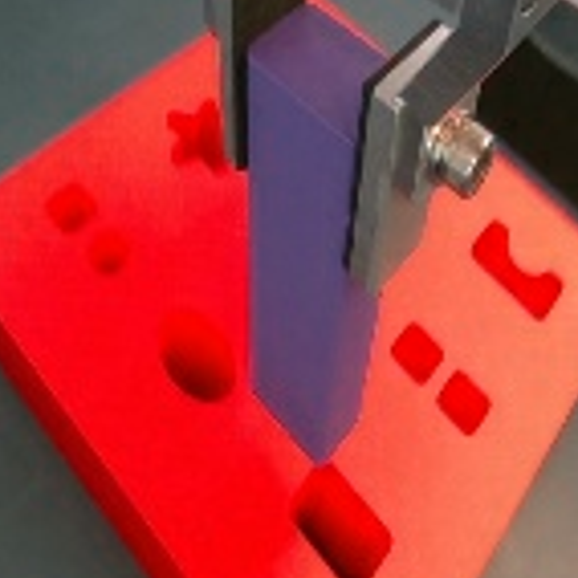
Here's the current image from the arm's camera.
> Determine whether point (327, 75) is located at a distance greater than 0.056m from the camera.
yes
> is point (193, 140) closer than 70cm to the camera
yes
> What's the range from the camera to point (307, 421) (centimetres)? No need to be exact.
19
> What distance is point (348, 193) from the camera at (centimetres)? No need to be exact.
13
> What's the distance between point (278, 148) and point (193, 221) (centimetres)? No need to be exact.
15
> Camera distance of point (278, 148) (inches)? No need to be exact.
5
